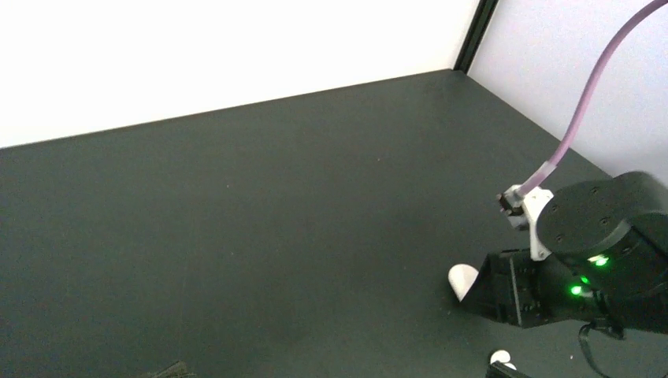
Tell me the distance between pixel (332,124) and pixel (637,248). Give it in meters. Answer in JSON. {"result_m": 0.496}
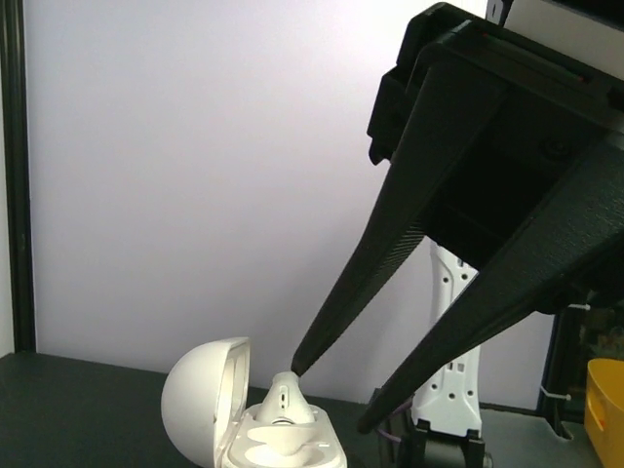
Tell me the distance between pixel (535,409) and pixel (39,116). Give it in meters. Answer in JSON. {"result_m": 1.057}
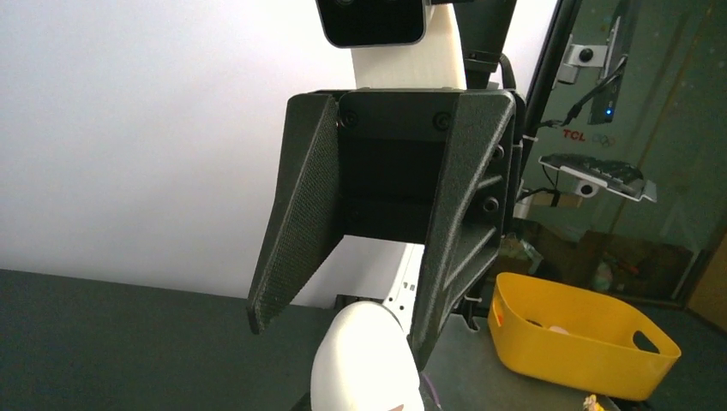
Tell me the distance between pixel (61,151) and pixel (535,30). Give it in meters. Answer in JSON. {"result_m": 0.884}
